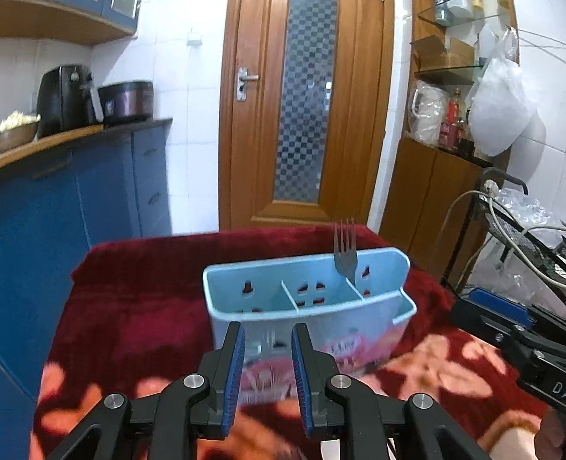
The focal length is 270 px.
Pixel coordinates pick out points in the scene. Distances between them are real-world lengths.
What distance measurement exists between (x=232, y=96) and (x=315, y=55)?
47.9 centimetres

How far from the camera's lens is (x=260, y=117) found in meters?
1.277

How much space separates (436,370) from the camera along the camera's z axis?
236 millimetres

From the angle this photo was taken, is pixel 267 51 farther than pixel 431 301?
Yes

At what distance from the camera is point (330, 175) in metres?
1.425

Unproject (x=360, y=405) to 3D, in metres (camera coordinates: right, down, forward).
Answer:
(0.023, 0.048, 0.061)

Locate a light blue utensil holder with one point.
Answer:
[306, 303]

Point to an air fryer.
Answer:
(64,99)

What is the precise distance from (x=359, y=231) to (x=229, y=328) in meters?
0.477

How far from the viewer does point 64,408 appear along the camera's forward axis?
0.145 metres

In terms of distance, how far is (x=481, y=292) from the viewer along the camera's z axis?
6.34 inches

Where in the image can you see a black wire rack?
[535,234]

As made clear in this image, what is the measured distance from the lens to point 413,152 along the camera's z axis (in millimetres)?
1090

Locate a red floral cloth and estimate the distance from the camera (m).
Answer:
(138, 293), 0.309 m

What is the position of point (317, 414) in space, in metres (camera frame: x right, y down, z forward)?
(0.011, 0.051, 0.061)

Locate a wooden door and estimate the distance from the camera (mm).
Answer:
(301, 95), 1243 mm

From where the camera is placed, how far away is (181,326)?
0.272 metres

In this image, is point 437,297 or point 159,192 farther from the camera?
point 159,192

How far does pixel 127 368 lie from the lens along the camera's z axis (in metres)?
0.213

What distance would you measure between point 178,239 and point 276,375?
334 millimetres

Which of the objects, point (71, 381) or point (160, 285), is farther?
point (160, 285)

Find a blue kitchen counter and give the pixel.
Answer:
(39, 191)

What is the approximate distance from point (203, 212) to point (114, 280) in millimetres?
1189
